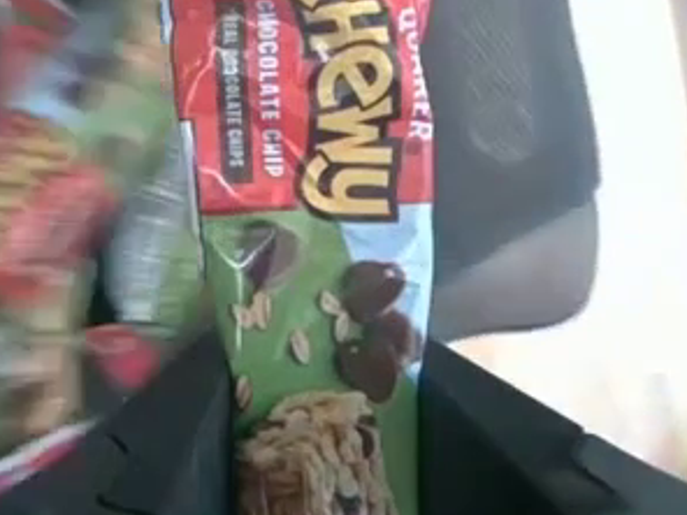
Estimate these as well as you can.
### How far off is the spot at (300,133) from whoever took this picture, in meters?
0.09 meters

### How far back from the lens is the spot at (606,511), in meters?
0.06 meters

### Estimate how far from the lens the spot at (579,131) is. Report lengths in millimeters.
234 millimeters

